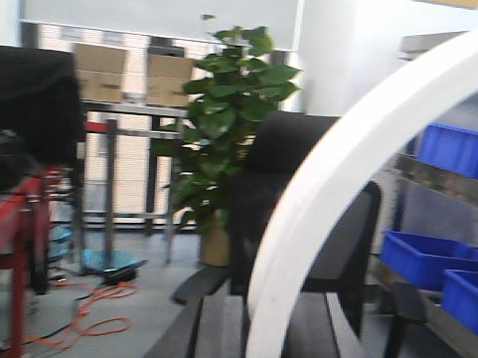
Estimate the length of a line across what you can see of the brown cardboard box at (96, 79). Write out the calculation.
Actual size ≈ 28.3 cm
Opposite edges: (95, 99), (100, 46)
Size in pixels = √((100 - 95)² + (99 - 46)²) = 53 px
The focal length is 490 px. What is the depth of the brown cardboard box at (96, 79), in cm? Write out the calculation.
Depth = focal length × actual size / size in pixels = 490 × 28.3 / 53 = 261.6 cm
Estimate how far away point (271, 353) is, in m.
0.087
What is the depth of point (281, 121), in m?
1.522
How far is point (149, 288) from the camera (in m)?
2.569
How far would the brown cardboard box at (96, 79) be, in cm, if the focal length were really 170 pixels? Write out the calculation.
Depth = focal length × actual size / size in pixels = 170 × 28.3 / 53 = 90.8 cm
